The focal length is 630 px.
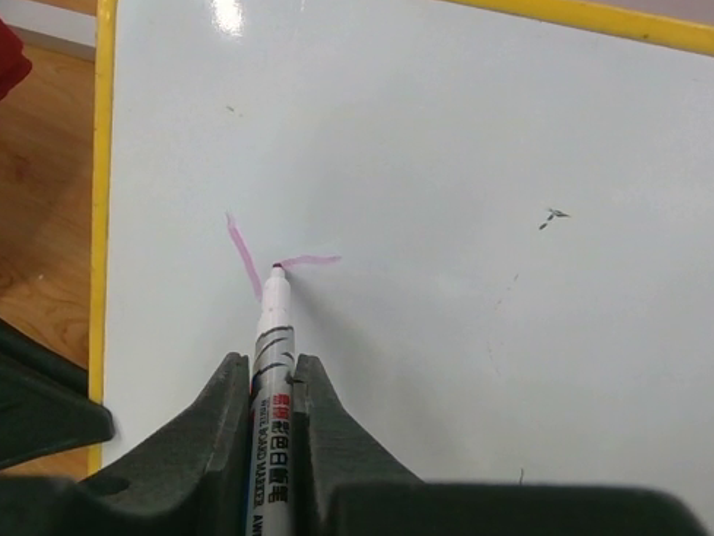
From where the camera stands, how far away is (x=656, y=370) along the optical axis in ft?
0.58

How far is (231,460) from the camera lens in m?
0.09

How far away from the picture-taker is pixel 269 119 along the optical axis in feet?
0.58

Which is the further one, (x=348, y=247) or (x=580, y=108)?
(x=348, y=247)

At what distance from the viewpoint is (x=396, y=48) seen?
0.17 metres

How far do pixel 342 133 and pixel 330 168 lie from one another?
10mm

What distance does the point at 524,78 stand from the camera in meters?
0.16

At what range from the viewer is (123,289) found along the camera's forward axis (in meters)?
0.21

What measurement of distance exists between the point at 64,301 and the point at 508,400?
305mm

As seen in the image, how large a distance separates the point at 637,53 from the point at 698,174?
0.107ft

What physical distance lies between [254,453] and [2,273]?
0.36m

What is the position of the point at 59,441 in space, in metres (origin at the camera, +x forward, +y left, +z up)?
(0.224, 0.112, -0.065)

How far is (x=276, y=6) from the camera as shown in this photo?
168 millimetres

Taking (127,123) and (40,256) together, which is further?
(40,256)

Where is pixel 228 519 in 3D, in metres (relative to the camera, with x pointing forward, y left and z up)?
(0.087, 0.018, -0.036)

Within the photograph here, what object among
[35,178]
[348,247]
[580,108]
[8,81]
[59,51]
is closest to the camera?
[580,108]

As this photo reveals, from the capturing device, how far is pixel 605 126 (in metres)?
0.16

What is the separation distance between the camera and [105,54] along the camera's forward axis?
17.9 centimetres

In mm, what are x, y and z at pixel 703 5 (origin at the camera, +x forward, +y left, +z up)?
(436, -226, 172)

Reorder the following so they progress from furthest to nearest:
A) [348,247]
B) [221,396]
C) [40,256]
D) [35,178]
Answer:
[35,178]
[40,256]
[348,247]
[221,396]

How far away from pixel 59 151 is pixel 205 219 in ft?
1.03

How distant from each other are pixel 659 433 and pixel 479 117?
0.10 m

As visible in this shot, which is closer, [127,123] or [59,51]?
[127,123]
